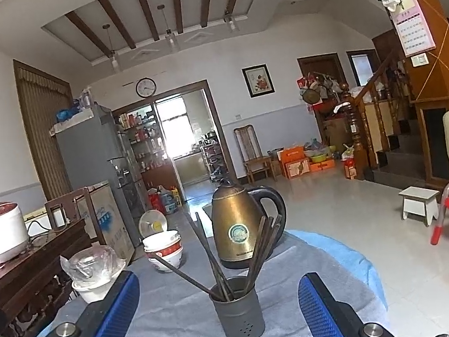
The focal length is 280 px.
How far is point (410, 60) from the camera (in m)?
1.529
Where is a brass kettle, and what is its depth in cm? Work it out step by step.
Pixel: (237, 210)
Edges: (237, 268), (253, 188)
Size in the image = √((253 - 237)² + (268 - 188)²) = 82 px
Real size ≈ 21.8 cm
Depth = focal length · real size / size in the image = 280 · 21.8 / 82 = 74.4 cm
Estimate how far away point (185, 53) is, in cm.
444.7
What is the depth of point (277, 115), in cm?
480.2
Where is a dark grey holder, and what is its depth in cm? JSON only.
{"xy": [240, 315], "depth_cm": 41.9}
